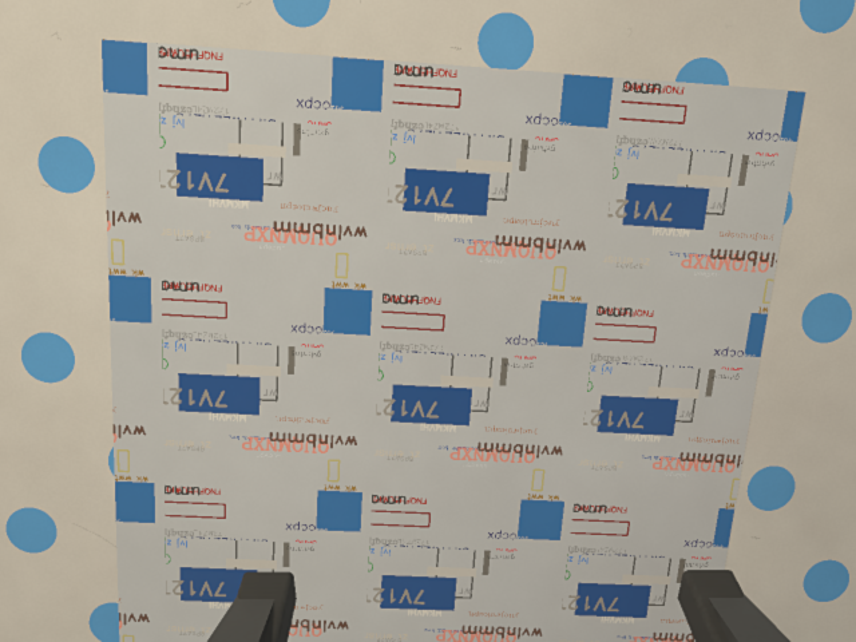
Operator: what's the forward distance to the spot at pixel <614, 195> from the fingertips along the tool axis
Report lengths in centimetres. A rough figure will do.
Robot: approx. 12 centimetres
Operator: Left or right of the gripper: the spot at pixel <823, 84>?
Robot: right
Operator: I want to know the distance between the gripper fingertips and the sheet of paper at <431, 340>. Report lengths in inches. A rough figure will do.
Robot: approx. 4 inches
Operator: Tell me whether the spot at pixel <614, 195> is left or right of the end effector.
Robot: right
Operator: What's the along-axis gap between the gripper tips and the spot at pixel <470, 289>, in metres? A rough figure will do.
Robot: approx. 0.11 metres
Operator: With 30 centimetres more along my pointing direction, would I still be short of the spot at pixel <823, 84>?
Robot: no
